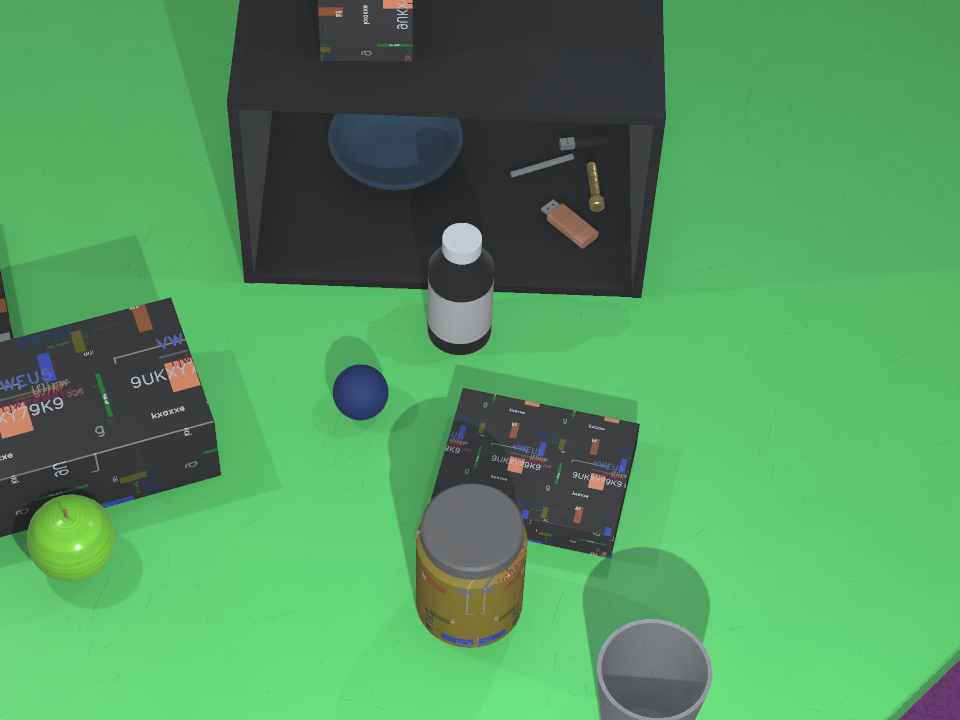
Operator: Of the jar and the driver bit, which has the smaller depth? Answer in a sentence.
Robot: The jar and the driver bit differ in depth, and the closer of them is the jar.
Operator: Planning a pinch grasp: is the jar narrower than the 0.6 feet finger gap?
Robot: yes
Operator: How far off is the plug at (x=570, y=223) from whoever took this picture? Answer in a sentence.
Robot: The z-distance from the camera to the plug at (x=570, y=223) is 6.0 feet.
